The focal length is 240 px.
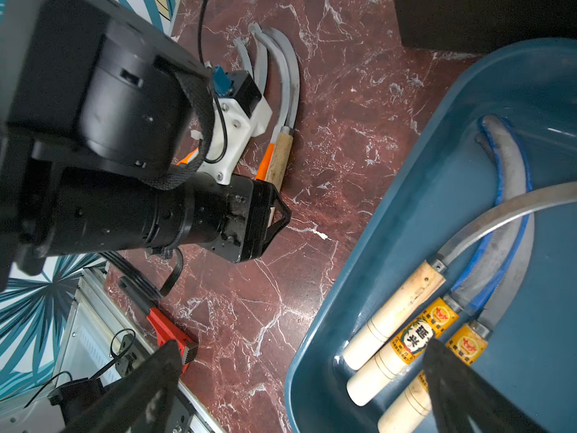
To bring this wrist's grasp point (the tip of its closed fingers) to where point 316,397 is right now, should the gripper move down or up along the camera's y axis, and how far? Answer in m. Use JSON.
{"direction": "down", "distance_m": 0.122}

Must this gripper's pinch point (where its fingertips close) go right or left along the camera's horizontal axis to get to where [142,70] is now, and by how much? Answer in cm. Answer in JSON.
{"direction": "left", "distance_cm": 6.3}

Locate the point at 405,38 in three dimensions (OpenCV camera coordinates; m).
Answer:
(0.120, -0.169, 0.240)

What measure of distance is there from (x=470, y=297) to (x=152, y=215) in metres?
0.258

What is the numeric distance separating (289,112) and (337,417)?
1.078 feet

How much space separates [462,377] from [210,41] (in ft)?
1.644

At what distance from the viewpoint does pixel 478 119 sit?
213 millimetres

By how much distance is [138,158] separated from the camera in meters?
0.118

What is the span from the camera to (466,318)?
0.215 meters

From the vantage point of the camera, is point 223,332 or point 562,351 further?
point 223,332

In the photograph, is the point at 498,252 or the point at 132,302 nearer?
the point at 498,252

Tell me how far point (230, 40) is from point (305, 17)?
13.3 cm

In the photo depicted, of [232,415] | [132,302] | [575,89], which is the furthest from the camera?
[132,302]

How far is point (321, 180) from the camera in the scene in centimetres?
30.1

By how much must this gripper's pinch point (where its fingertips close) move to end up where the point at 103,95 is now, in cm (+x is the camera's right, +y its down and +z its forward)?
(-8.0, -9.5, 0.6)

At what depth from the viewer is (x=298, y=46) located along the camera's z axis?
12.83 inches

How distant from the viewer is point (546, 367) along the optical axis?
7.49 inches

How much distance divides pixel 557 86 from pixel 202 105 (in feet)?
0.789

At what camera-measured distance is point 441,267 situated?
21.6cm

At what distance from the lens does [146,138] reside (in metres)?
0.115

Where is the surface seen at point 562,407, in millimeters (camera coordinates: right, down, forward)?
(218, 142, 185)

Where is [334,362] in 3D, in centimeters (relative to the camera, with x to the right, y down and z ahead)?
(5.2, 15.2, 27.1)

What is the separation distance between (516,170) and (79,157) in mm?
299

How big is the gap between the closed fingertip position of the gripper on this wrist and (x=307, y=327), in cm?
22.1

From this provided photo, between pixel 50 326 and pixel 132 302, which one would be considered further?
pixel 50 326

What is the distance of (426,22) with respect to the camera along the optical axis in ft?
0.682

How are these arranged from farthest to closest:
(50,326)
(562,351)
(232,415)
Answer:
(50,326)
(232,415)
(562,351)
